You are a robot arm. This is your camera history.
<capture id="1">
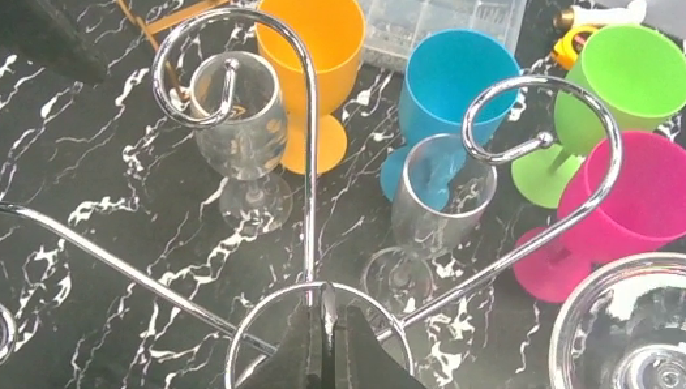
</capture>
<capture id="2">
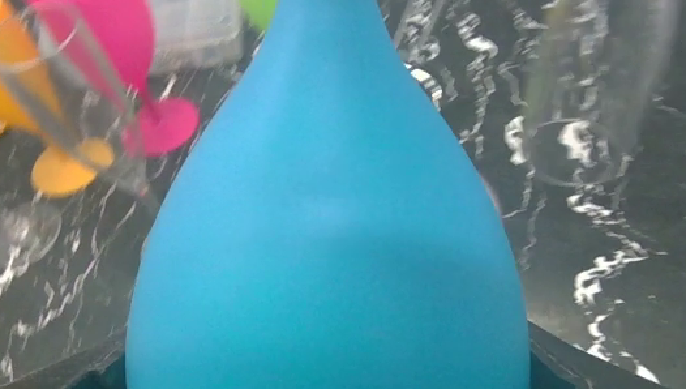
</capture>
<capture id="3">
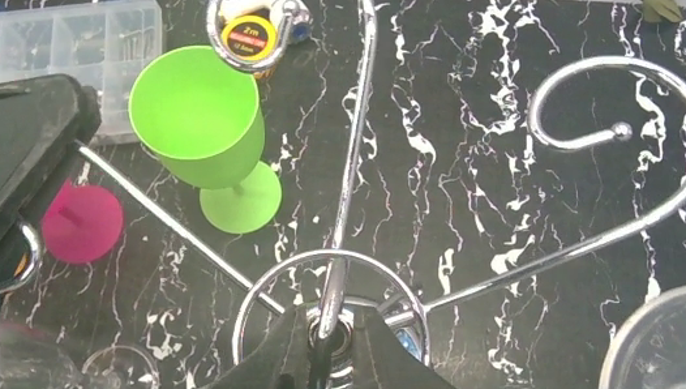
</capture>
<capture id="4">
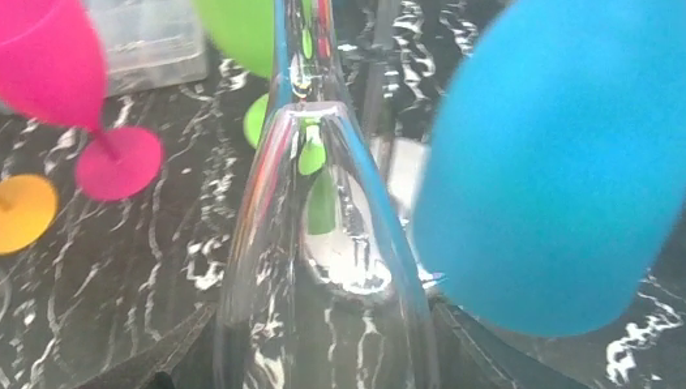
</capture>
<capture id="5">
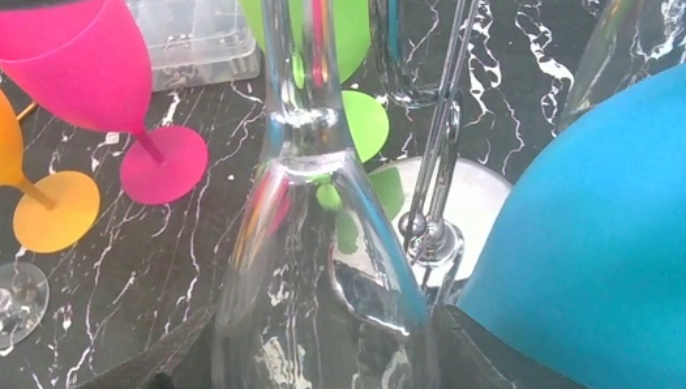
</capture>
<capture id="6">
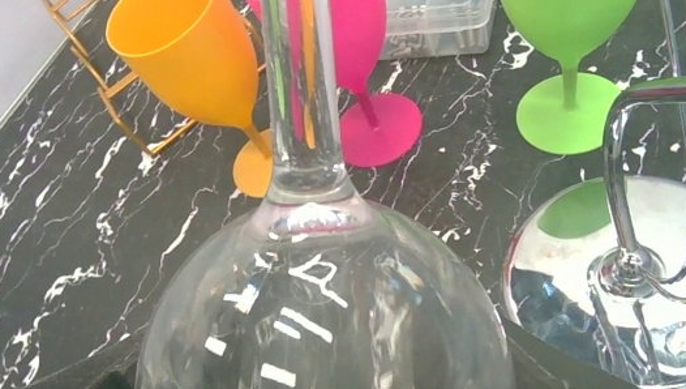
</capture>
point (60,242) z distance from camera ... 530 mm
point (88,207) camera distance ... 542 mm
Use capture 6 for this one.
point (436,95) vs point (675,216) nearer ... point (675,216)
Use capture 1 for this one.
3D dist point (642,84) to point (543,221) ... 156 mm
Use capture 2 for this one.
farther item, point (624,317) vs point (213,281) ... point (624,317)
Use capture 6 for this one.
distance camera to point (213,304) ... 105 mm
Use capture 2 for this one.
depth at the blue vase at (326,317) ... 76 mm
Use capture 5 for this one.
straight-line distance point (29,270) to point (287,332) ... 391 mm
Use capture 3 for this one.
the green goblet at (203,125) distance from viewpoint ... 424 mm
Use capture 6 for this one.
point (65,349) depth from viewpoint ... 455 mm
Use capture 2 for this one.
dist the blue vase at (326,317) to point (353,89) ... 31 mm
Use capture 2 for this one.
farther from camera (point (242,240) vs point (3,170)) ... point (3,170)
